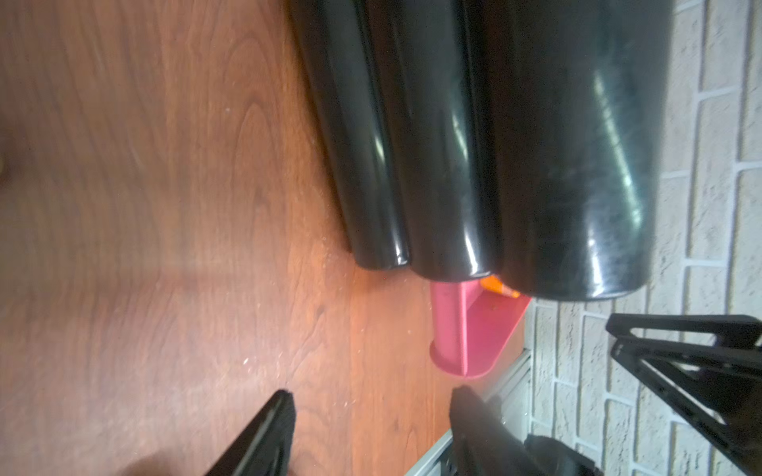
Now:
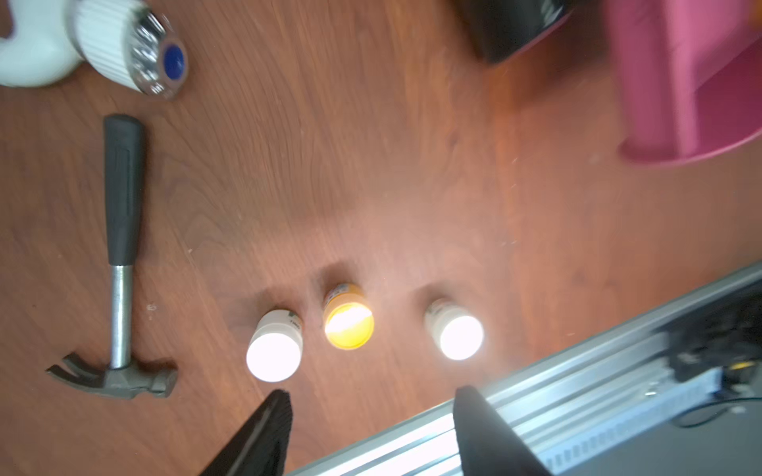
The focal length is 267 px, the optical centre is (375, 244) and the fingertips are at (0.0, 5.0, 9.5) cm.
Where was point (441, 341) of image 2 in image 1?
out of view
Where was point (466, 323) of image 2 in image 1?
out of view
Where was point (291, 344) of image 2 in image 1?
out of view
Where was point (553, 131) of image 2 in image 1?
[388, 310]
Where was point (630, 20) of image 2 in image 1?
[442, 292]
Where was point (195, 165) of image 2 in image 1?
out of view
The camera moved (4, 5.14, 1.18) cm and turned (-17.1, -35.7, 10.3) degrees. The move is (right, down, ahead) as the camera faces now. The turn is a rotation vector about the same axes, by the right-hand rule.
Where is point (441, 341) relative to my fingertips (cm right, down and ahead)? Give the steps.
In image 1: out of view, so can't triangulate
Depth by eye ≈ 19.9 cm
Right of the camera ≈ 4.9 cm
Down from the camera ≈ 6.8 cm
From the fingertips = (right, down, depth) - fingertips = (4.9, 6.8, 19.9) - (0.0, 5.0, 9.5) = (4.9, 1.8, 10.4) cm
Between the fingers? no
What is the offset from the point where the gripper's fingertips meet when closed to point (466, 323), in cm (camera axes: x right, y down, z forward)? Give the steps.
In image 1: out of view, so can't triangulate
Depth by eye ≈ 19.9 cm
Right of the camera ≈ 6.8 cm
Down from the camera ≈ 5.5 cm
From the fingertips = (right, down, depth) - fingertips = (6.8, 5.5, 19.9) - (0.0, 5.0, 9.5) = (6.8, 0.5, 10.4) cm
Between the fingers? no
